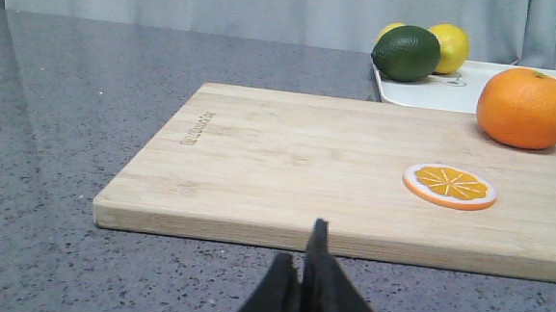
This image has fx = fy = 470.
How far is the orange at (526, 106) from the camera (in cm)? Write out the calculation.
Physical size ≈ 6.1 cm
Endpoints: (514, 145), (538, 72)
Apparent size = √((538 − 514)² + (145 − 72)²) = 77 px
Depth = focal length × physical size ÷ apparent size = 470 × 6.1 ÷ 77 = 37.2 cm
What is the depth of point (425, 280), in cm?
24.6
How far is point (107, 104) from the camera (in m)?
0.430
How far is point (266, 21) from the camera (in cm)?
75.3
